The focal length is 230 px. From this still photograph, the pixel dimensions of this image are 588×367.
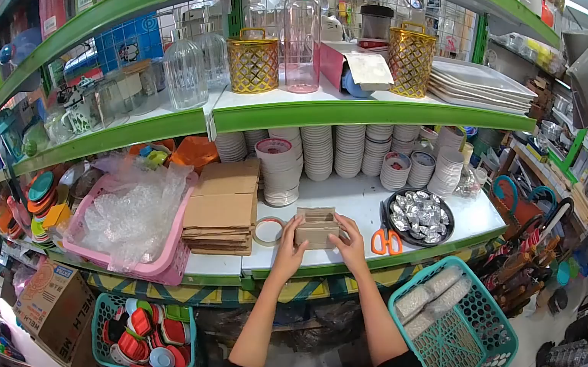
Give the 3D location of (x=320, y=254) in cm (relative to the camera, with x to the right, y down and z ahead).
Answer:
(6.4, 17.8, 56.4)

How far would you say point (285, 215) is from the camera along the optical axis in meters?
0.653

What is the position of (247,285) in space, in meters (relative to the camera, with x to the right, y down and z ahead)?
(-0.124, 0.269, 0.564)

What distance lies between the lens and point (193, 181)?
1.834 feet

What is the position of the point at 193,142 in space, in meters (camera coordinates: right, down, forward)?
(-0.340, -0.135, 0.731)

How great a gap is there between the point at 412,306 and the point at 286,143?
56.9 centimetres

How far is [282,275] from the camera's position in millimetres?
470

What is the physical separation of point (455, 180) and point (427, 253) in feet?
0.816

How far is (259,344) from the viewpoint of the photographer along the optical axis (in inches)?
14.71

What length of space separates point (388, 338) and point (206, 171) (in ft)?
1.909

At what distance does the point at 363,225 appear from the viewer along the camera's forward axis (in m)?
0.623

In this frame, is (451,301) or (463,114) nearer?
(463,114)

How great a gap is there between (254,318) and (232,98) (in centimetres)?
42.9

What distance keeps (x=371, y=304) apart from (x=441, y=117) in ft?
1.341

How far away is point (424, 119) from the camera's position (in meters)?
0.392

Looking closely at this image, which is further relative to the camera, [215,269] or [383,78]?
[215,269]

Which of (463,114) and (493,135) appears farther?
(493,135)

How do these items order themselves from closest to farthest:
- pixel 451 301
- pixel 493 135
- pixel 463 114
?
pixel 463 114 < pixel 451 301 < pixel 493 135

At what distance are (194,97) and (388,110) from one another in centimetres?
35.0

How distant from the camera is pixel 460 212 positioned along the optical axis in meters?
0.625

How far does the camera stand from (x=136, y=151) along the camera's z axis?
70.7 cm

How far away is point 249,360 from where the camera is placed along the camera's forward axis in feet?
1.152

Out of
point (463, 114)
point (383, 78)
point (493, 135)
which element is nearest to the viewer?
point (383, 78)
